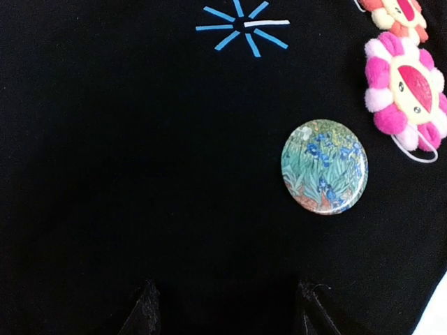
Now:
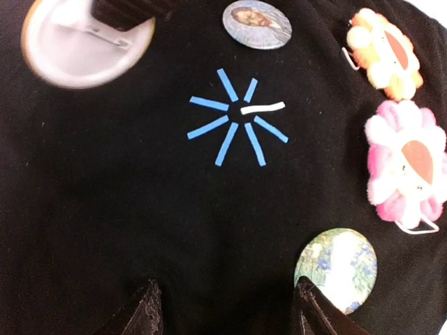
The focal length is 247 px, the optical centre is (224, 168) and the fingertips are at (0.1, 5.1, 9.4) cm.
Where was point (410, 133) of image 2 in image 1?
[407, 60]
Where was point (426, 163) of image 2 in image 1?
[423, 90]
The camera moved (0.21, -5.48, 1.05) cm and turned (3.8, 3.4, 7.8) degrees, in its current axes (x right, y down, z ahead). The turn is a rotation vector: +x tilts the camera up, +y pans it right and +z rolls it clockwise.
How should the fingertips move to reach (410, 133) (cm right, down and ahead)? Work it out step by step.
Match in image 1: (407, 60)
Lens distortion: too large to triangulate
Depth ≈ 10.3 cm
Right of the camera ≈ 9.8 cm
Down from the camera ≈ -1.8 cm
Offset = (right, down, depth) − fingertips = (9.8, -1.8, 10.3) − (0.1, 5.1, 9.4) = (9.7, -6.9, 0.9) cm
Between the fingers? no
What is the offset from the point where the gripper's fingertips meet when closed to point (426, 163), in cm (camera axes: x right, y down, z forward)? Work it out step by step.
Match in image 1: (423, 90)
Lens distortion: too large to triangulate
Depth ≈ 9.9 cm
Right of the camera ≈ 10.6 cm
Down from the camera ≈ -0.2 cm
Offset = (right, down, depth) − fingertips = (10.6, -0.2, 9.9) − (0.1, 5.1, 9.4) = (10.5, -5.3, 0.5) cm
Between the fingers? no
